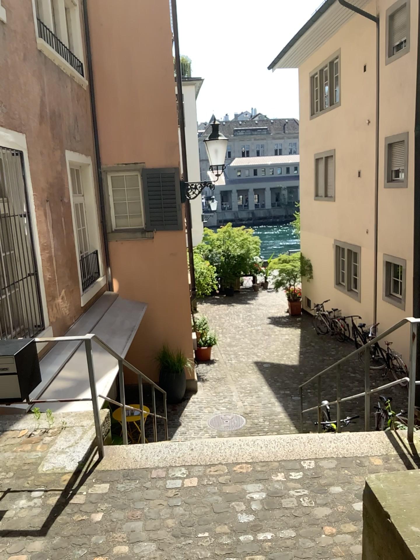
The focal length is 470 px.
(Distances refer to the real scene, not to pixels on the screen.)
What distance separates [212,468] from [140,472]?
0.47 metres

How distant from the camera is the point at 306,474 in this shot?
9.71 ft

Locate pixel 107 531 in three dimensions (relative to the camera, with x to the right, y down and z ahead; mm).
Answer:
(-569, 1391, 2568)

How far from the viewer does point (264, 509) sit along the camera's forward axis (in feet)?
8.72

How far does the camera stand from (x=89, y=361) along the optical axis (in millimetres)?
3201

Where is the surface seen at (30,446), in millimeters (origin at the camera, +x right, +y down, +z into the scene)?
(-1337, 1246, 3469)

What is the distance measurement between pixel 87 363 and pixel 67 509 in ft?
2.95

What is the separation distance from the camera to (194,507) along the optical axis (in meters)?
2.71

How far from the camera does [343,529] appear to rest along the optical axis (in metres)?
2.46

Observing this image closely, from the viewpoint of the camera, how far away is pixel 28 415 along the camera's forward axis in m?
3.98

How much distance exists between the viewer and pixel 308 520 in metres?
2.54

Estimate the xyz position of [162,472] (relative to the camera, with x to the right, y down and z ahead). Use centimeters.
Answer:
(-32, 127, 305)

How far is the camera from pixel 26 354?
9.71ft

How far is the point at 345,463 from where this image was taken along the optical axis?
3.06 meters
